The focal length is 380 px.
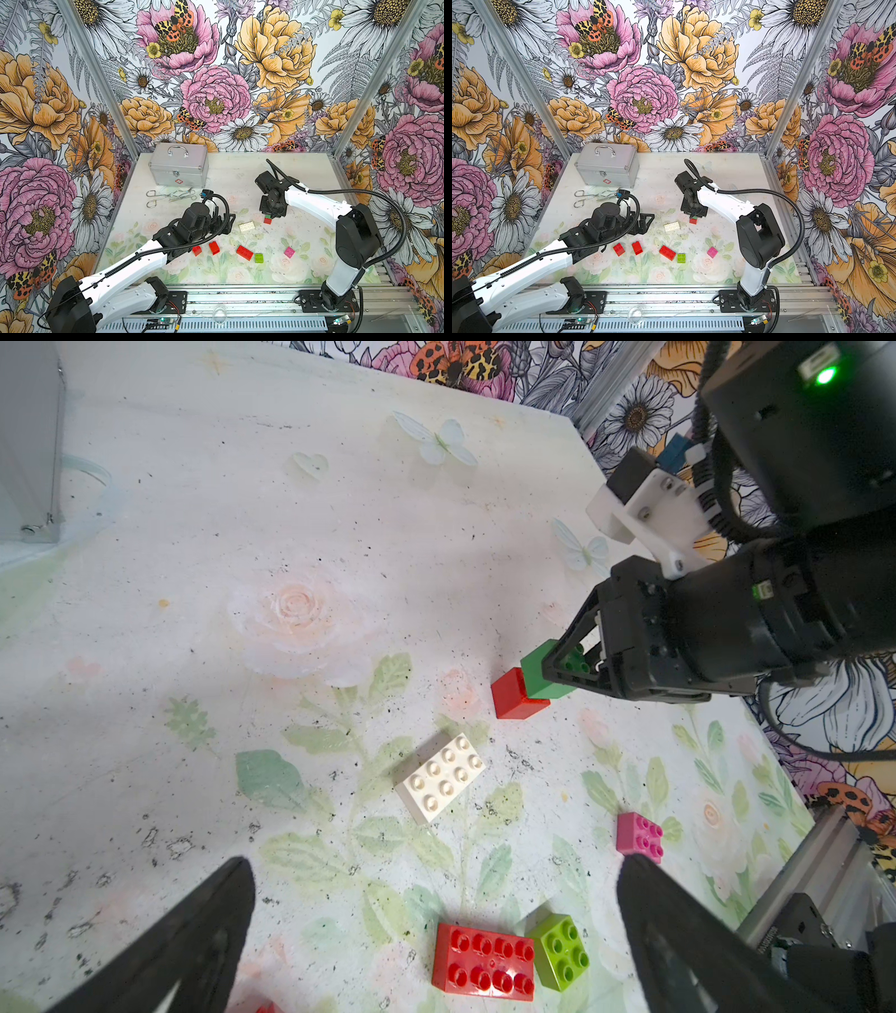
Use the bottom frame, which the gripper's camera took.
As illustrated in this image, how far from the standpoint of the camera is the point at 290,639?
0.942 ft

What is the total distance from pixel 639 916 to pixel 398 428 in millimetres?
507

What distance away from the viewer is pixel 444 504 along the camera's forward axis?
43.2cm

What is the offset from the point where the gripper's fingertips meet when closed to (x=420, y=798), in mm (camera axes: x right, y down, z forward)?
(-18, 31, 167)

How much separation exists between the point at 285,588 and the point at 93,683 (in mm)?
133

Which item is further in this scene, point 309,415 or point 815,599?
point 309,415

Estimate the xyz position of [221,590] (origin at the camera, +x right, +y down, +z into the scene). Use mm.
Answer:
(-170, -60, 278)

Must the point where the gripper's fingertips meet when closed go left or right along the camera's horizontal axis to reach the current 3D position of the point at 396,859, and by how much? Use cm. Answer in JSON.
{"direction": "left", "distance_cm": 3.4}

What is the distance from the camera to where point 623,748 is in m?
0.40

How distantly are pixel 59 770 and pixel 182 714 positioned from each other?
0.200 feet

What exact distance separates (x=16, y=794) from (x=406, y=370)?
59.4cm

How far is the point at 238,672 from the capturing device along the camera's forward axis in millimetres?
261

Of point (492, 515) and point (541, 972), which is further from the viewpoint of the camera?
point (492, 515)

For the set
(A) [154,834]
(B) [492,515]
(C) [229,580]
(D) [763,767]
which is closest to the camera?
(A) [154,834]

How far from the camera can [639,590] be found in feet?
0.64

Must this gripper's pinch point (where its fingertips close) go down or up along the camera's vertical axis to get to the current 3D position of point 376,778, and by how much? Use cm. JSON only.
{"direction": "down", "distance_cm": 2.1}

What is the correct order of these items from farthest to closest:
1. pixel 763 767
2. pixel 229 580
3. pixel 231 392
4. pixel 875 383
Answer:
pixel 763 767 > pixel 231 392 > pixel 229 580 > pixel 875 383

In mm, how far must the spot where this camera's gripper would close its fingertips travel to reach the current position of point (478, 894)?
205

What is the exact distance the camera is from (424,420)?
0.48 metres

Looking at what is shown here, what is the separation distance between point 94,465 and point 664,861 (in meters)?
0.57

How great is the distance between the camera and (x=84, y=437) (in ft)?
0.91

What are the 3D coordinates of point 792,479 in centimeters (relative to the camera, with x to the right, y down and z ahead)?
(11.4, -6.1, 12.5)

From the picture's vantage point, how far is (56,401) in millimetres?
262

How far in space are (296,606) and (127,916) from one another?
20.3 centimetres

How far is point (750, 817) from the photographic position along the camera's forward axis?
44.9 cm

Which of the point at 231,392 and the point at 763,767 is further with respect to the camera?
the point at 763,767

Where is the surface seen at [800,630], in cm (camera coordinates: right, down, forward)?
(14.5, -1.8, 15.8)
